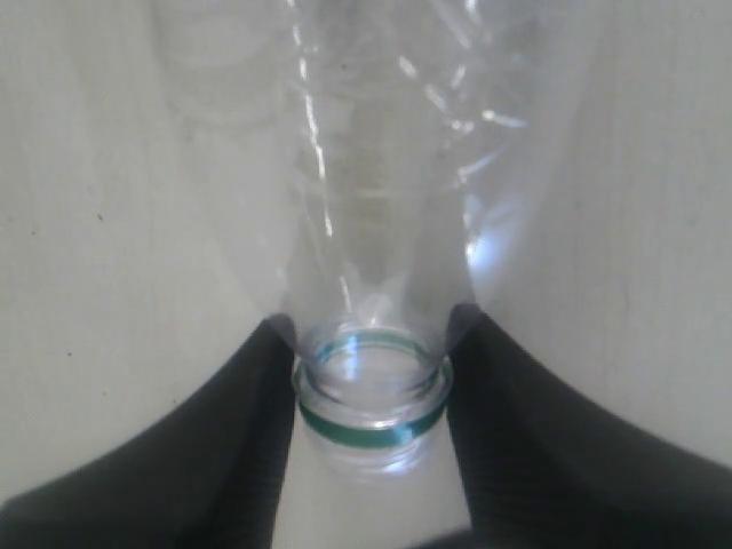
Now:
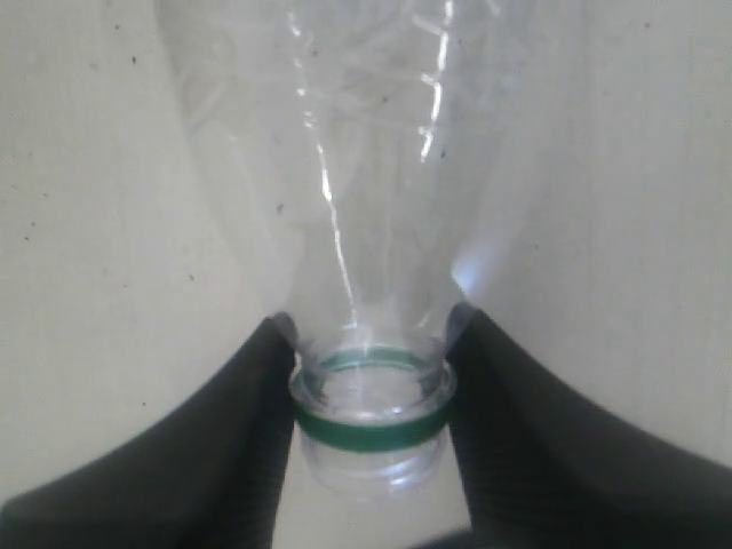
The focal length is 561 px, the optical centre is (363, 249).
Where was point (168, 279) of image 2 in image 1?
[76, 222]
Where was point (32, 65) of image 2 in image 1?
out of view
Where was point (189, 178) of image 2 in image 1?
[83, 110]
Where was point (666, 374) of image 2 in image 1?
[570, 274]
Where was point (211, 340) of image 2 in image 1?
[127, 282]
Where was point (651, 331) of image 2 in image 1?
[554, 232]
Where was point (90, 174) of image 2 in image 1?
out of view
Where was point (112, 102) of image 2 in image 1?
out of view
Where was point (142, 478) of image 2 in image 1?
on the gripper
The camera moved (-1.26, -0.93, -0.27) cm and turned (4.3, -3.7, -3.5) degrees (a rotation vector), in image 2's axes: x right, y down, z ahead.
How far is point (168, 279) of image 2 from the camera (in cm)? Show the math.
Match in image 1: (76, 222)
Lens distortion: small
With the camera's turn undone = (76, 222) rotated by (-4.3, 3.7, 3.5) degrees = (122, 248)
Disparity in x = 122 - 168 = -46 px
Pixels from centre = 122 - 363 = -241 px
Depth = (focal length * move right - pixels from centre * move ahead) / disparity = (561 * (-1.26) - (-241) * (-0.27)) / (-46) = (-706.86 - 65.07) / (-46) = -771.93 / (-46) = 16.8 cm
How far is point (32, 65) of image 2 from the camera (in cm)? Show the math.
Match in image 1: out of view, so can't triangulate
Depth: about 16.9 cm
